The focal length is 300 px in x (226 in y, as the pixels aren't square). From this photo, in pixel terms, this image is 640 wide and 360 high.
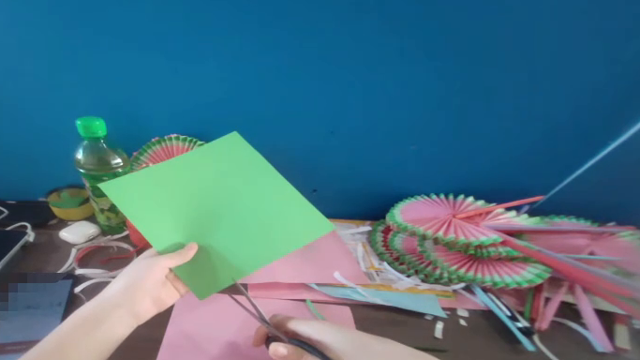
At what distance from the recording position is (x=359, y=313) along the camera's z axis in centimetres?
35.3

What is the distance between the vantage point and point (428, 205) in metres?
0.51

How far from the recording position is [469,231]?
0.44 metres

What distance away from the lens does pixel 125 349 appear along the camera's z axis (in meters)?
0.20

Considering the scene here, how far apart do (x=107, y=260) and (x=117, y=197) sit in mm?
166

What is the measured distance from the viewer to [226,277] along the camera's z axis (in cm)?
25.5

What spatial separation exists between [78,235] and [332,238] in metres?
0.38

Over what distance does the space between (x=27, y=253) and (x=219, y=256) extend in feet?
0.97

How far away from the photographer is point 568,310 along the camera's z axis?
0.46 meters

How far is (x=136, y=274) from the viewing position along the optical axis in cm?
20.3

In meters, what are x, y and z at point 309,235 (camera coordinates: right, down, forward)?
(-0.007, 0.071, 0.303)

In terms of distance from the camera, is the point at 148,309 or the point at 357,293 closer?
the point at 148,309

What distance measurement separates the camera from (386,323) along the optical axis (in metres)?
0.35

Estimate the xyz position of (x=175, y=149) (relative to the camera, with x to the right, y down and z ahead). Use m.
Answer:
(-0.185, -0.059, 0.385)

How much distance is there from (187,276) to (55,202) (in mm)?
287

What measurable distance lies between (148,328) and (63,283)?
0.14 m

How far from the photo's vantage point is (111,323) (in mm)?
167

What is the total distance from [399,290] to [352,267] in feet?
0.21

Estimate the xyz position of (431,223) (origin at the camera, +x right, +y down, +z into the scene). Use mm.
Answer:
(140, 80, 455)
